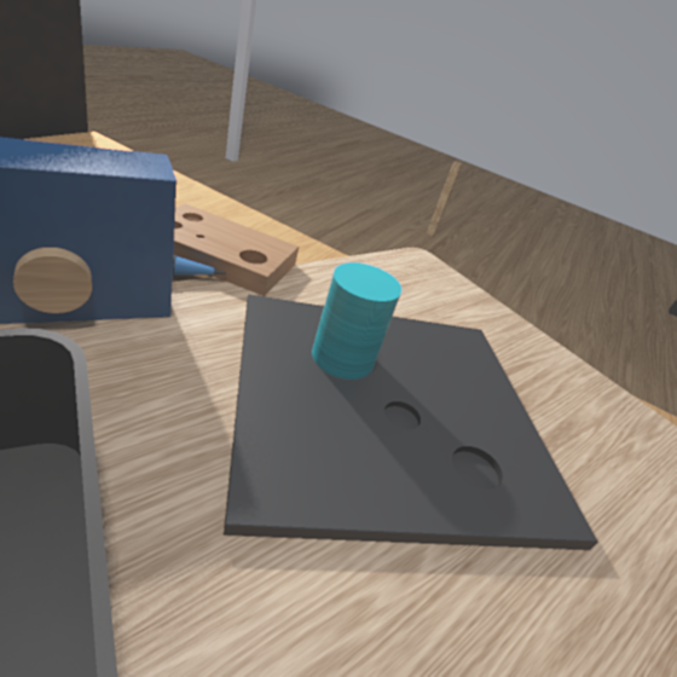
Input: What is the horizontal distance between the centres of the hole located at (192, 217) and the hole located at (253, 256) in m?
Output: 0.076 meters
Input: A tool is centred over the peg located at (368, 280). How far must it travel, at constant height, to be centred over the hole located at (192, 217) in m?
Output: 0.198 meters
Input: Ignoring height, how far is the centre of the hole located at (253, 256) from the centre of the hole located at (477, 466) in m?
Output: 0.233 meters
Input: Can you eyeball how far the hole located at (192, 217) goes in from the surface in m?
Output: 0.005 meters
